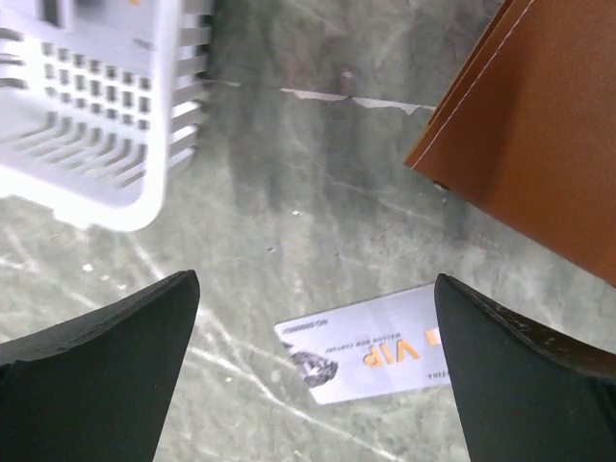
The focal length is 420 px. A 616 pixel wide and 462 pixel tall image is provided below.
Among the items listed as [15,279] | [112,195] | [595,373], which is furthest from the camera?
[15,279]

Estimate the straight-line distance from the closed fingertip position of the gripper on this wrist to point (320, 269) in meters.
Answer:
0.037

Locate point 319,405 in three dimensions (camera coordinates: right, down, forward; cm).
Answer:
(0.6, 9.4, 22.2)

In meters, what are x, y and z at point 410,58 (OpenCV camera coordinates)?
(0.035, -0.059, 0.140)

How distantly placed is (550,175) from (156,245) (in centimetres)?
17.1

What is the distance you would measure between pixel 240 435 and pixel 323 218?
157 mm

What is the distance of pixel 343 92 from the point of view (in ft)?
0.496

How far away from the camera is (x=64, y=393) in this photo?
0.259 feet

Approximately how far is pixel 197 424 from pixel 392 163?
0.202 m

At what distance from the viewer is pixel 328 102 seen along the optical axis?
15.4 cm

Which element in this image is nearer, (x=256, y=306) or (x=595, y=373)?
(x=595, y=373)

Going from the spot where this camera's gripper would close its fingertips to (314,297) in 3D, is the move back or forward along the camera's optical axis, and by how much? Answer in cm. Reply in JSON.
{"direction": "forward", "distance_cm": 4.4}

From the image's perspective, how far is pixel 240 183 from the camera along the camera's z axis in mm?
178

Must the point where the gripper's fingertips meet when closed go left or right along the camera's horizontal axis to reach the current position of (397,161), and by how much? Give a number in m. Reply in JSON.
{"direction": "right", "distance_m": 0.031}

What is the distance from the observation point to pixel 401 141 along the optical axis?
0.152 metres

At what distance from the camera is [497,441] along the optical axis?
9.1 cm

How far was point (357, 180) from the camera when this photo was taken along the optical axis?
16.4cm

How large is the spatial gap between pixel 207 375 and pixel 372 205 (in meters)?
0.141

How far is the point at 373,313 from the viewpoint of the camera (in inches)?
7.36

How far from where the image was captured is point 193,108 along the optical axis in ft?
0.530

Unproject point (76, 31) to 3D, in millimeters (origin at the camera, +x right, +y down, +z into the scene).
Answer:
(-86, -75, 160)

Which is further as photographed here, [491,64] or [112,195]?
[112,195]

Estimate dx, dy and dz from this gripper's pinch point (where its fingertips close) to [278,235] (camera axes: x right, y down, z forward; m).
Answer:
(-0.015, -0.016, 0.035)

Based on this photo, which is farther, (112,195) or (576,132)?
(112,195)

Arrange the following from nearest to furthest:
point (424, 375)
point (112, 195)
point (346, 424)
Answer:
point (112, 195) → point (424, 375) → point (346, 424)

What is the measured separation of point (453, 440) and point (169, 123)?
0.199 meters

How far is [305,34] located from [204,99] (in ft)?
0.158
